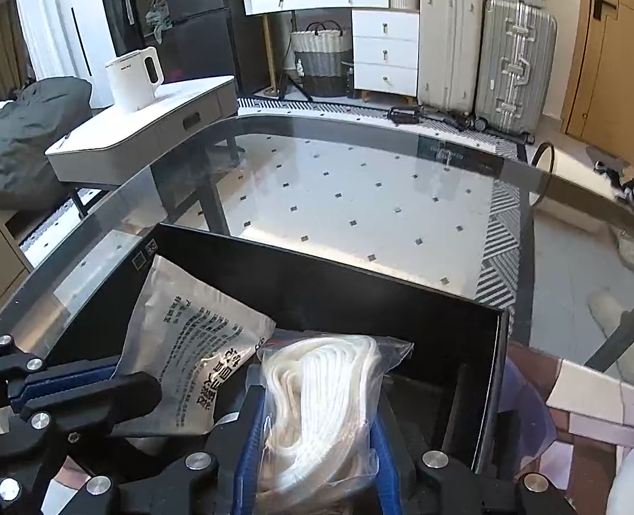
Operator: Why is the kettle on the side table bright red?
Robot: It isn't red; it's white.
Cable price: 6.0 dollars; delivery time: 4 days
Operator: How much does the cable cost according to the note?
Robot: The cable costs 6.0 dollars.
Operator: Report the depth value at the spot at pixel x=182, y=422. I need it in cm. Just the number.
Robot: 13.4
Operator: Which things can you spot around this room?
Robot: There is a black box with a printed pouch and a bagged white cord, a glass table, a white kettle, a side table, drawers, a basket, suitcases and a patterned rug.
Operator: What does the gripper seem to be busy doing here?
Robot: Handling packaged items in a box
Operator: the depth at the flat printed pouch near x=185, y=341, in cm? Just the number.
Robot: 13.9
